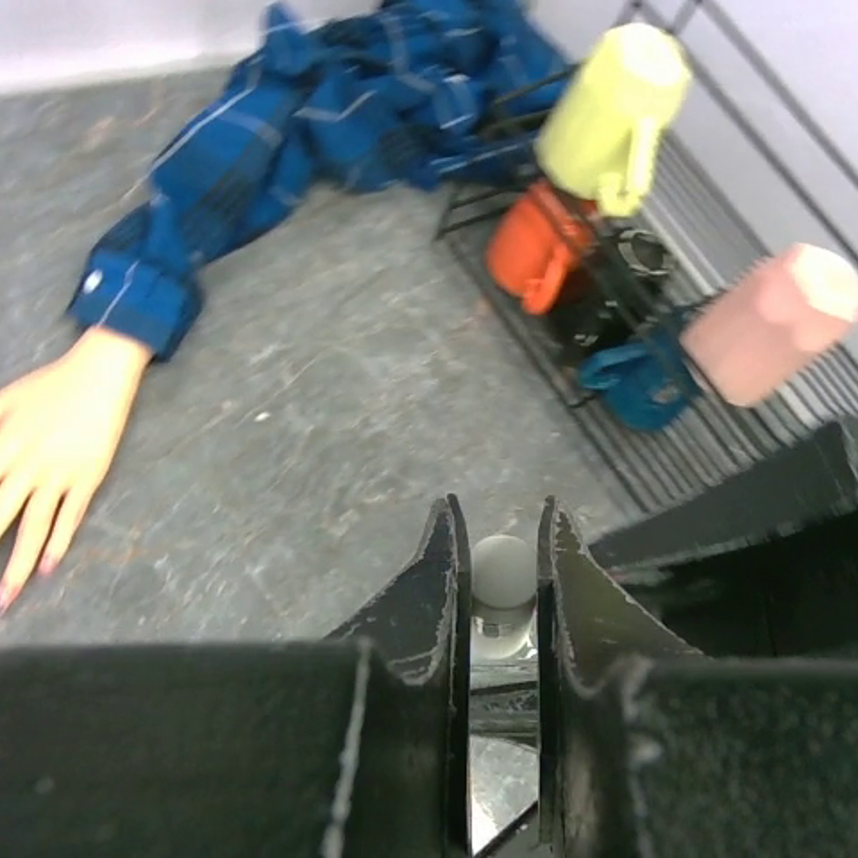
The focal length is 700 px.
To be in line with the yellow mug located at (599, 142), the fingertips should slide 0.06 m right.
The along-axis distance from the fingertips to the yellow mug located at (599, 142) works out to 0.42 m.
